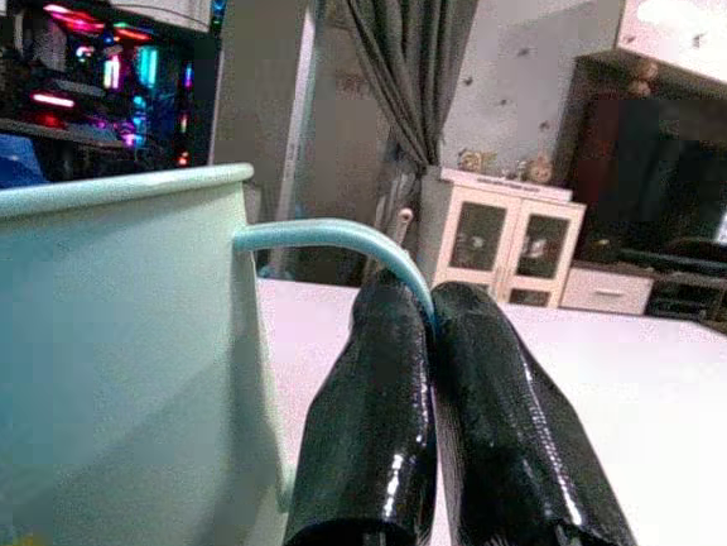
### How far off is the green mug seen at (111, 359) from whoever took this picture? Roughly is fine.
around 82 millimetres

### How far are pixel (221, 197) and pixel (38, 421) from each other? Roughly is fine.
around 48 millimetres

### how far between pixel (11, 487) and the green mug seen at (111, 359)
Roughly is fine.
around 23 millimetres

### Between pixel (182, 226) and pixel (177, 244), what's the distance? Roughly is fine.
around 3 millimetres

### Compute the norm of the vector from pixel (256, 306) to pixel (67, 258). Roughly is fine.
around 44 millimetres

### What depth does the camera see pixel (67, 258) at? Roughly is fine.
around 75 millimetres

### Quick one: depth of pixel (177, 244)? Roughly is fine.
around 89 millimetres

